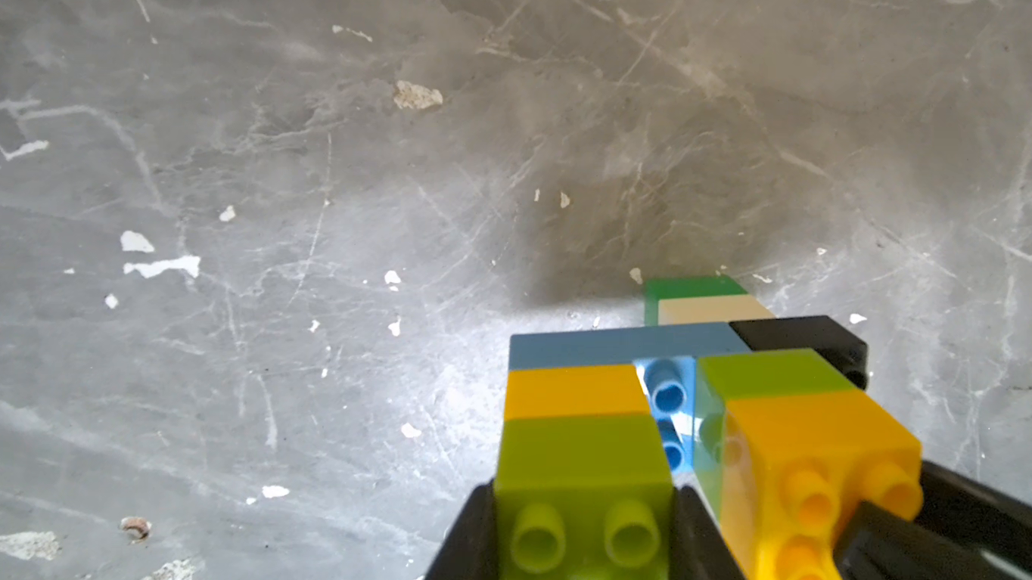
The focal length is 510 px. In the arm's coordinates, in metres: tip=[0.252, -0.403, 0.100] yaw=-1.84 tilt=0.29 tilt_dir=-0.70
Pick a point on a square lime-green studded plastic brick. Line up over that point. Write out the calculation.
Square lime-green studded plastic brick: pixel (582, 476)
Going straight down, the gripper lands at: (574, 519)
Gap right in the image: about 0.001 m
Gap up in the image: about 0.013 m
Image right, in the arm's axes = (cos(yaw), sin(yaw)) = (cos(-1.84), sin(-1.84)) = (-0.266, -0.964)
Image up, in the arm's axes = (-sin(yaw), cos(yaw)) = (0.964, -0.266)
Move = gap right * image right + gap up * image up = 0.001 * (-0.266, -0.964) + 0.013 * (0.964, -0.266) = (0.012, -0.004) m
Target = tip + move = (0.252, -0.403) + (0.012, -0.004) = (0.264, -0.407) m
Distance to move = sqrt(0.012^2 + (-0.004)^2) = 0.013 m
Lined up to begin with (within 0.02 m)? 0.013 < 0.02, so yes
